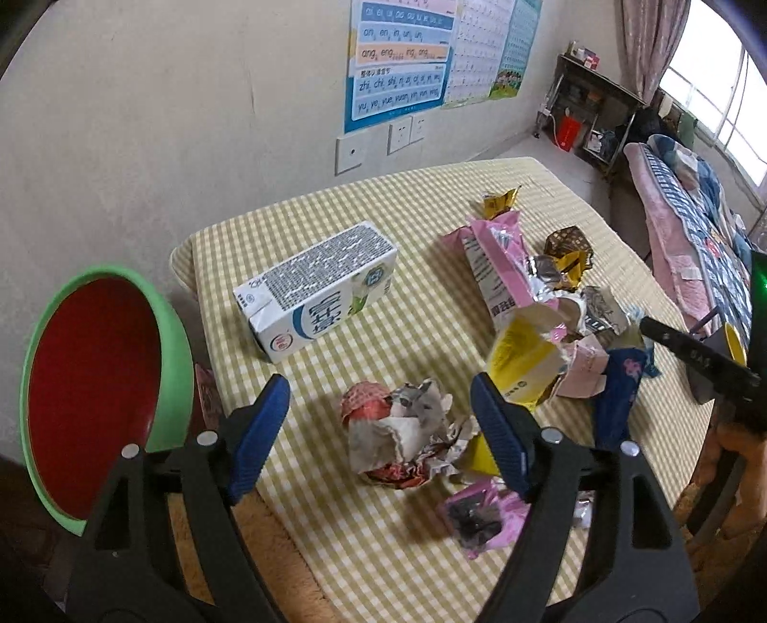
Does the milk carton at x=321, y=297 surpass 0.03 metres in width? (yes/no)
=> Yes.
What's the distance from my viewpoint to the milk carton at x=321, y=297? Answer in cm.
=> 17.8 centimetres.
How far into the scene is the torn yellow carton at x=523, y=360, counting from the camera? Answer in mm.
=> 158 millimetres.
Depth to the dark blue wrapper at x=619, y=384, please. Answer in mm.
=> 175 millimetres.
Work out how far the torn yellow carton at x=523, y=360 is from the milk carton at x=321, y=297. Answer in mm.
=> 127 millimetres.
